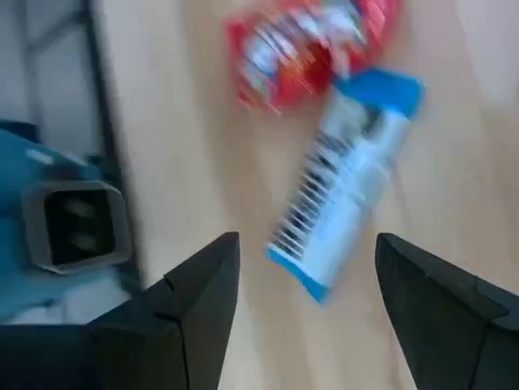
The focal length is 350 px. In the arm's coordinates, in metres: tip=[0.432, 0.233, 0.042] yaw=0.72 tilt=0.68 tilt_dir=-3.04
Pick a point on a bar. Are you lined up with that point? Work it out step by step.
Bar: pixel (342, 195)
Going straight down, the gripper lands at: (361, 240)
Offset right in the image ≈ -0.004 m
Offset up in the image ≈ 0.018 m
Image right, in the arm's axes = (cos(yaw), sin(yaw)) = (cos(0.72), sin(0.72)) = (0.752, 0.659)
Image up, in the arm's axes = (-sin(yaw), cos(yaw)) = (-0.659, 0.752)
Move = offset right × image right + offset up × image up = -0.004 × (0.752, 0.659) + 0.018 × (-0.659, 0.752) = (-0.015, 0.011) m
Target = tip + move = (0.432, 0.233) + (-0.015, 0.011) = (0.417, 0.244) m
Distance to move = √((-0.015)² + 0.011²) = 0.019 m
Lined up (within 0.02 m)? 0.019 < 0.02, so yes
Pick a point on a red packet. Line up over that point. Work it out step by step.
Red packet: pixel (307, 49)
Going straight down, the gripper lands at: (361, 240)
Offset right in the image ≈ -0.015 m
Offset up in the image ≈ 0.073 m
Image right, in the arm's axes = (cos(yaw), sin(yaw)) = (cos(0.72), sin(0.72)) = (0.752, 0.659)
Image up, in the arm's axes = (-sin(yaw), cos(yaw)) = (-0.659, 0.752)
Move = offset right × image right + offset up × image up = -0.015 × (0.752, 0.659) + 0.073 × (-0.659, 0.752) = (-0.059, 0.045) m
Target = tip + move = (0.432, 0.233) + (-0.059, 0.045) = (0.373, 0.278) m
Distance to move = √((-0.059)² + 0.045²) = 0.074 m
Lined up before the move (within 0.02 m)? 0.074 ≥ 0.02, so no
